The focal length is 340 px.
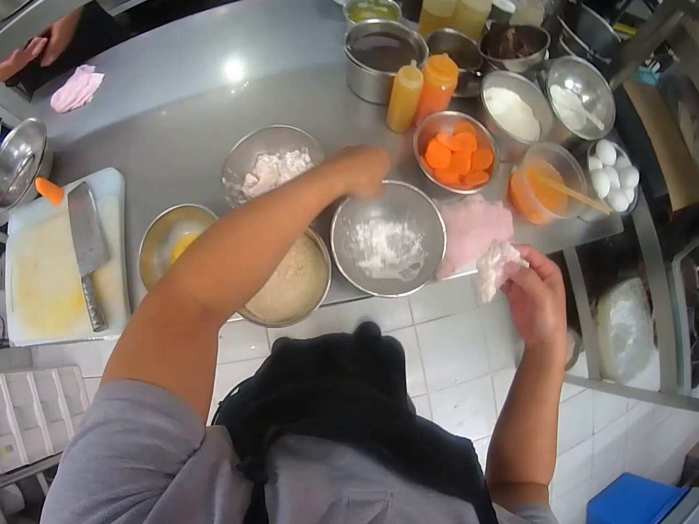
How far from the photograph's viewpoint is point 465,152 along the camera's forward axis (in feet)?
1.873

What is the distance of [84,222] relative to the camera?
53.0 cm

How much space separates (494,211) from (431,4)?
0.459m

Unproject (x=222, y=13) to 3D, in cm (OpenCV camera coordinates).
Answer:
(-31.0, -64.1, 66.0)

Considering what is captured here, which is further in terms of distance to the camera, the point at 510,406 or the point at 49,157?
the point at 49,157

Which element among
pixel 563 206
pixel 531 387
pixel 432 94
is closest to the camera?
pixel 531 387

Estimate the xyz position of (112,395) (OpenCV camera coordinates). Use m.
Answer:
(-0.160, 0.094, 0.181)

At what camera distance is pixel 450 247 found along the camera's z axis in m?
0.557

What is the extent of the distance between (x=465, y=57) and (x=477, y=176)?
29.0 cm

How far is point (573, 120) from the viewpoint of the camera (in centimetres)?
56.5

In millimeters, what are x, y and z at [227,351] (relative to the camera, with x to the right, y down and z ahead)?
(-501, 378, 1321)

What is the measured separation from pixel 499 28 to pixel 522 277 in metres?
0.529

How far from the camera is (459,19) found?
56.8 centimetres

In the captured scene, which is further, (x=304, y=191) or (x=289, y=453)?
(x=304, y=191)

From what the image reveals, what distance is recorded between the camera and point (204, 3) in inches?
58.53

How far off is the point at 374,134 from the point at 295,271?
40.2 centimetres

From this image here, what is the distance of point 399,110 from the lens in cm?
55.9

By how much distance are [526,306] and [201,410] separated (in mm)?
346

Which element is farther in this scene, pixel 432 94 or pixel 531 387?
pixel 432 94

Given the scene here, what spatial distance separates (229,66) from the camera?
65.2 centimetres

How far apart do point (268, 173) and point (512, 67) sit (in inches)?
20.40

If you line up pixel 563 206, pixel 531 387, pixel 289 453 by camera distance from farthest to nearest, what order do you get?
pixel 563 206
pixel 531 387
pixel 289 453

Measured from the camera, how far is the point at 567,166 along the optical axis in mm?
560
